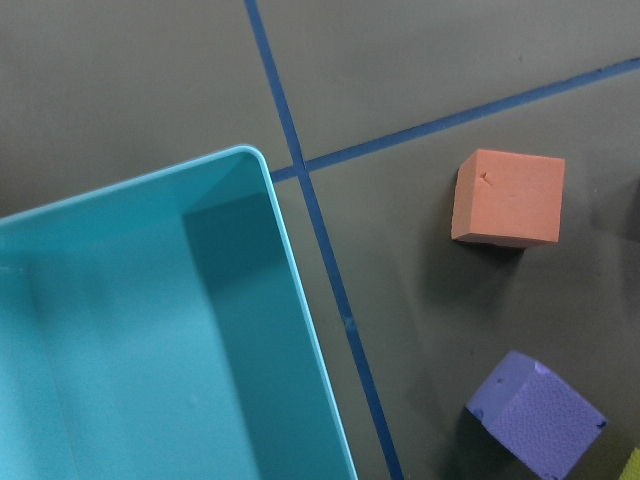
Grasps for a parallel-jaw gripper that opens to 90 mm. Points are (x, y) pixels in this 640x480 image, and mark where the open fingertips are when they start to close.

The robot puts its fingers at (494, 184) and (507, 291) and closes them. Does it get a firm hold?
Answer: No

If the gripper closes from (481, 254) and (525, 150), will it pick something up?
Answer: Yes

